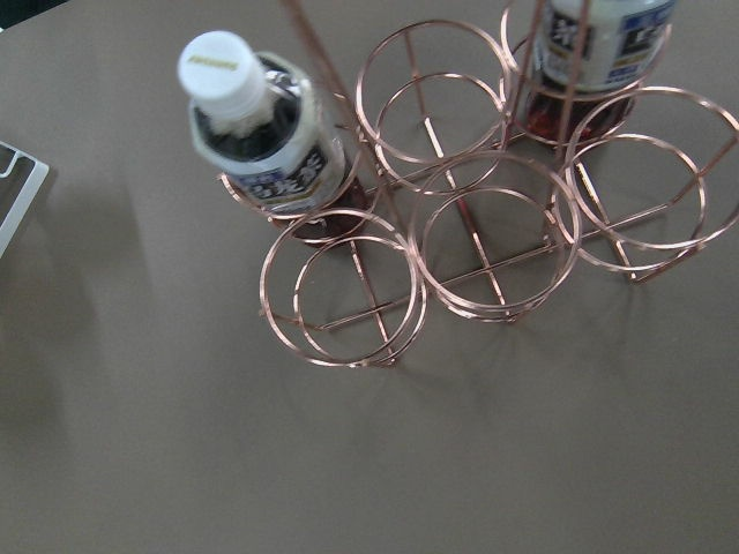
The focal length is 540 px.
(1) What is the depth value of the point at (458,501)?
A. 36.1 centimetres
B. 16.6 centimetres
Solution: A.
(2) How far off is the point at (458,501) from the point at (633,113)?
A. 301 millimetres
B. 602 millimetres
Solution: A.
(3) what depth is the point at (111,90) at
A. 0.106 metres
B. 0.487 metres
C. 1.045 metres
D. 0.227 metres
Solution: B.
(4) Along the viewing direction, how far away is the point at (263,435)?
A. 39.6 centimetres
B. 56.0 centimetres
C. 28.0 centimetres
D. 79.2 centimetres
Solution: A.
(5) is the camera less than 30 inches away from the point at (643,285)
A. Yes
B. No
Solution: A.
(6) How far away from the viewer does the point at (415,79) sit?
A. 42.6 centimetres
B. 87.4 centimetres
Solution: A.
